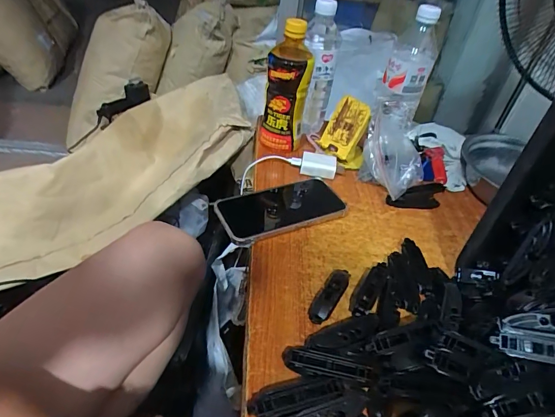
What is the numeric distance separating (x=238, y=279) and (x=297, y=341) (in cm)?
48.4

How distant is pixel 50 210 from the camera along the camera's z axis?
744mm

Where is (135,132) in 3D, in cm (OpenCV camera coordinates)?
(-30.6, -16.5, 80.5)

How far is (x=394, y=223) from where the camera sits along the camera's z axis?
1.686 ft

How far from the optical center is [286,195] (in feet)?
2.185

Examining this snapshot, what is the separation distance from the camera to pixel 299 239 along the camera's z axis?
1.544ft

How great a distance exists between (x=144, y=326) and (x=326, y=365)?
182 mm

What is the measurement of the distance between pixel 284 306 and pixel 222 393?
1.478 feet

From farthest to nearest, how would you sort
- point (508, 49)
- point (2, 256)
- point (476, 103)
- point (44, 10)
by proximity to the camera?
point (44, 10)
point (476, 103)
point (508, 49)
point (2, 256)

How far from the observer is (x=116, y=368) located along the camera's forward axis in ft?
1.157

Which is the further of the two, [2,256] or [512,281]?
[2,256]

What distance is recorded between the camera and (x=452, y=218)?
0.537 meters

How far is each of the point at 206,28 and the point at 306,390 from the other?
1.240 metres

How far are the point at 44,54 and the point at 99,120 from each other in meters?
1.098

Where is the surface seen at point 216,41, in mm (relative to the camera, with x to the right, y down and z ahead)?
(-206, -567, 1270)

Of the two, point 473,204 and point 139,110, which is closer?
point 473,204

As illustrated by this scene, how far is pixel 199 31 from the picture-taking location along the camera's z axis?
4.332 ft

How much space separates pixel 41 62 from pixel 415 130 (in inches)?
81.43

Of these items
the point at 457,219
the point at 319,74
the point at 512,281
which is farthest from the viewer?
the point at 319,74

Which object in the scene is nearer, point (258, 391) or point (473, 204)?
point (258, 391)

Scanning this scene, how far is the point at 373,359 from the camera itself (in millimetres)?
327

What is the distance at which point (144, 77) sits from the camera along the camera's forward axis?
141.4cm

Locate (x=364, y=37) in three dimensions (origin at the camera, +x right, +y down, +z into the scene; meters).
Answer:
(0.246, -0.482, 1.055)
